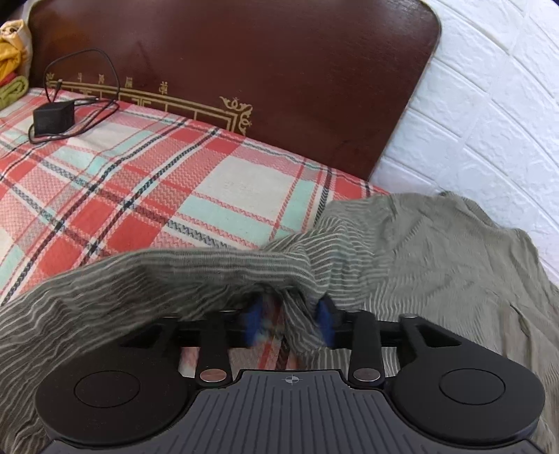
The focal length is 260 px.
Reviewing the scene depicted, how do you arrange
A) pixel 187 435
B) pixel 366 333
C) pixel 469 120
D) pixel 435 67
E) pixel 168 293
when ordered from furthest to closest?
pixel 469 120
pixel 435 67
pixel 168 293
pixel 366 333
pixel 187 435

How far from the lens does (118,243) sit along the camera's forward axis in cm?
15.8

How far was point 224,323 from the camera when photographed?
89 millimetres

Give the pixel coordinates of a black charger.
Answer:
(52, 117)

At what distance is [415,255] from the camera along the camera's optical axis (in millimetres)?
212

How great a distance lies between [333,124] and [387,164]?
9.1 cm

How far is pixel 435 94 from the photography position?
0.825 ft

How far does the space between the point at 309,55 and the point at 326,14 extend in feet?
0.18

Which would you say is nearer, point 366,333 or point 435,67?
point 366,333

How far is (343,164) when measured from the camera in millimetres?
317

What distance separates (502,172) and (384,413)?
400 millimetres

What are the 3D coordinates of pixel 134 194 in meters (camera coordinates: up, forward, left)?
(0.034, 0.192, 0.135)

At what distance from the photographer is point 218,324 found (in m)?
0.09

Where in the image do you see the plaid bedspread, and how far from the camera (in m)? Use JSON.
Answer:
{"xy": [140, 196], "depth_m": 0.193}

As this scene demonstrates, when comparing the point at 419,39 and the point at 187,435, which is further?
the point at 419,39

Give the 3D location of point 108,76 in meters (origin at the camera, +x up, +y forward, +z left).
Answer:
(0.253, 0.278, 0.291)

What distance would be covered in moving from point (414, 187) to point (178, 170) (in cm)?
29.9

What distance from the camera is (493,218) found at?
0.31 metres

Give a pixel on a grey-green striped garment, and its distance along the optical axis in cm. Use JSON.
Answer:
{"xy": [437, 251], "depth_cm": 22.5}

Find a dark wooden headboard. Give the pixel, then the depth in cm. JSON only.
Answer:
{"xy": [245, 52], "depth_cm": 24.7}

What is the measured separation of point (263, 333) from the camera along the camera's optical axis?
140 millimetres
